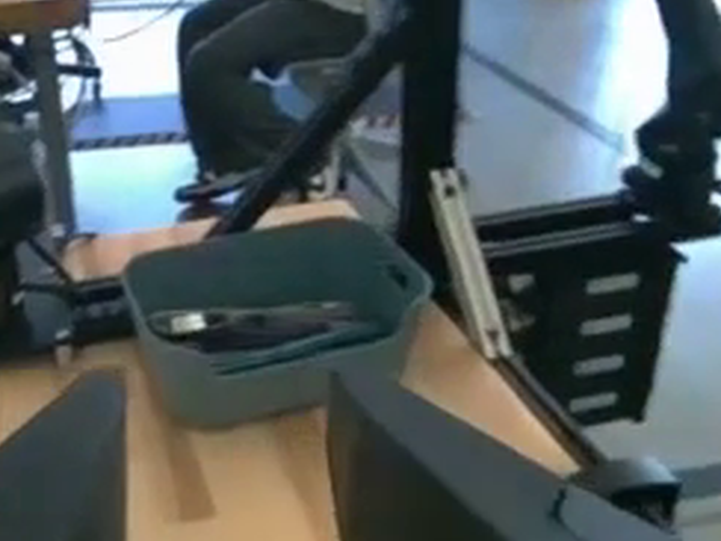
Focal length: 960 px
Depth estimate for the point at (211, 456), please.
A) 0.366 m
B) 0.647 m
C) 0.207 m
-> B
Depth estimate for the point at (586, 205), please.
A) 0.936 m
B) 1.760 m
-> A
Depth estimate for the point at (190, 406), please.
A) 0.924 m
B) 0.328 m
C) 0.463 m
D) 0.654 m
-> D
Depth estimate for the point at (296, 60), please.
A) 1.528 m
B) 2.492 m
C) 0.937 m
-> B
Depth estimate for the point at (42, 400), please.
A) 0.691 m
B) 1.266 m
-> A
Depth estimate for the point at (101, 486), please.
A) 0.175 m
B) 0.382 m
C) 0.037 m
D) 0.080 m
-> D
